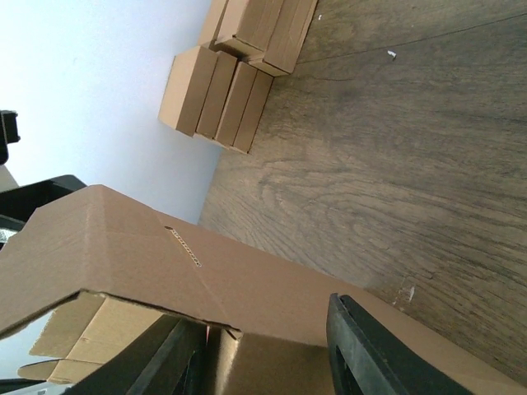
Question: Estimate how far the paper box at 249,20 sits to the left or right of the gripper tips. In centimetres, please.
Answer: 2.4 cm left or so.

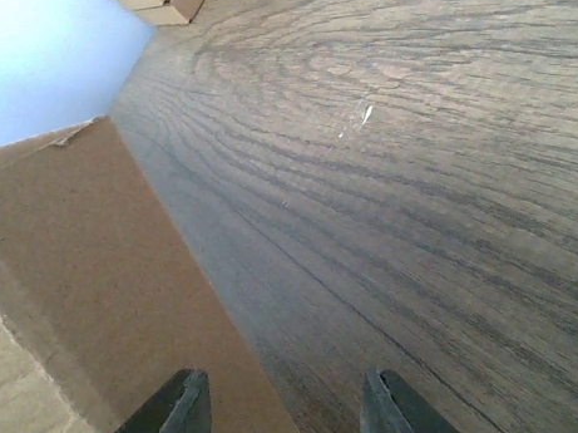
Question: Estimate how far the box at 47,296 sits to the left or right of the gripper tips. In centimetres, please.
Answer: 4.1 cm left or so.

